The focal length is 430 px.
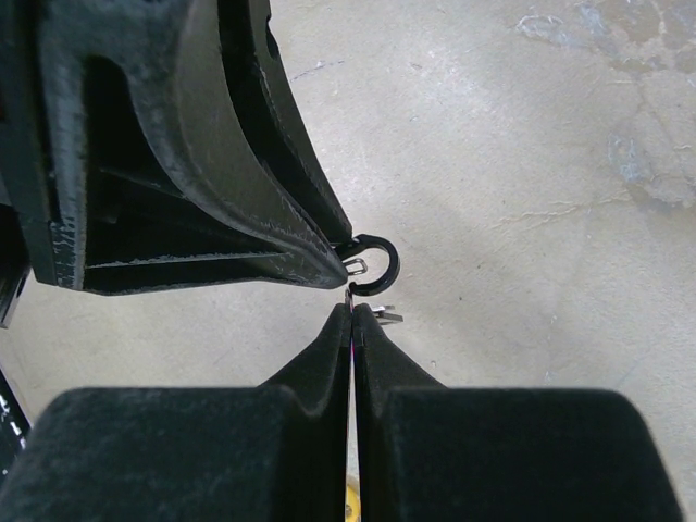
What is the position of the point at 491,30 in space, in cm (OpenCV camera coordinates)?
(7.0, -12.1, 21.7)

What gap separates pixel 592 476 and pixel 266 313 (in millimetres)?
213

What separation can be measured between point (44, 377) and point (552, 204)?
31.2cm

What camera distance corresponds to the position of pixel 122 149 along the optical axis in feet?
0.224

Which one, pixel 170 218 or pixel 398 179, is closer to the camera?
pixel 170 218

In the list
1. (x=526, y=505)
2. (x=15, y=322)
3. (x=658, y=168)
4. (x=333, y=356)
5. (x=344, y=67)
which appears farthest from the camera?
(x=15, y=322)

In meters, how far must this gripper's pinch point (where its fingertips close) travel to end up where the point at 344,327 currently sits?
0.033

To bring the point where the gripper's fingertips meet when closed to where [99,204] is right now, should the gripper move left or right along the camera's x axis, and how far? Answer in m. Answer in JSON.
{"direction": "left", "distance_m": 0.050}

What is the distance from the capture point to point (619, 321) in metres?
0.193

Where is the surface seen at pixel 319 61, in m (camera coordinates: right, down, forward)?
(-0.020, -0.115, 0.237)

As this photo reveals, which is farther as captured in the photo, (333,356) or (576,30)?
(576,30)

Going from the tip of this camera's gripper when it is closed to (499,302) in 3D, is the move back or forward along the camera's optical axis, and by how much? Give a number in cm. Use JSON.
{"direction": "forward", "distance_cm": 5.6}

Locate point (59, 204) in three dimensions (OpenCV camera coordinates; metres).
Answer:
(-0.046, -0.010, 0.066)

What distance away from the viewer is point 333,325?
119mm

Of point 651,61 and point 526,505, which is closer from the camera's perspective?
point 526,505

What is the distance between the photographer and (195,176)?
0.059 m

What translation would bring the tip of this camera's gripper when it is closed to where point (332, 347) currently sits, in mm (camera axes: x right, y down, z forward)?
(-4, 3, -49)

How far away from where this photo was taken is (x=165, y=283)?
12.2cm

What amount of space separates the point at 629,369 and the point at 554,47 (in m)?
0.158

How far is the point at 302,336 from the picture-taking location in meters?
0.227

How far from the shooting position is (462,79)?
0.716ft

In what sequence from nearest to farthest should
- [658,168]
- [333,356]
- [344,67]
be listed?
[333,356] → [658,168] → [344,67]

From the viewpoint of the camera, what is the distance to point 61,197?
62 millimetres

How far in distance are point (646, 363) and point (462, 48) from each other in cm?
17.6

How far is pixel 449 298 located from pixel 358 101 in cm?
11.6

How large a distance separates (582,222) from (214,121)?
0.188 m

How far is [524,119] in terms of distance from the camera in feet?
0.688
